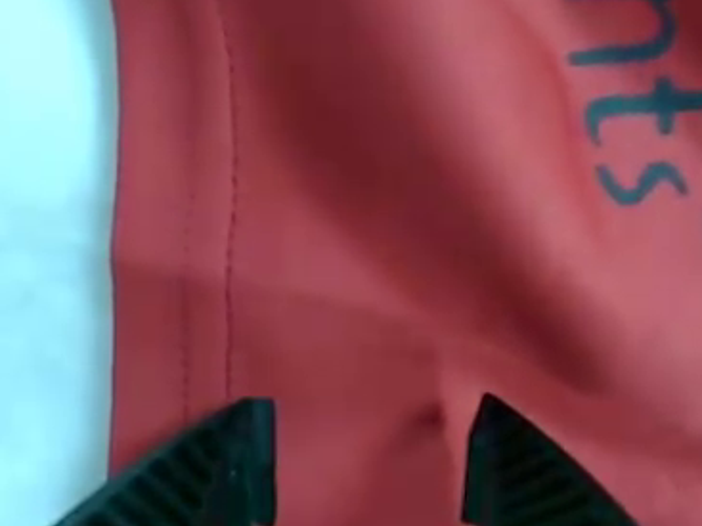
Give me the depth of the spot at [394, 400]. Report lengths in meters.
I'd estimate 0.135m.
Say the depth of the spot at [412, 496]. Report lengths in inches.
Close to 5.4in.
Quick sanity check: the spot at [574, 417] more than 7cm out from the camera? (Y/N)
Y
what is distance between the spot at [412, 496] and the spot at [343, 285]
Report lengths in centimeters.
approx 3.6cm
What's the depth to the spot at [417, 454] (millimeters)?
Maybe 136mm.
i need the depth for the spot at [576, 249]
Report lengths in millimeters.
130mm, roughly.
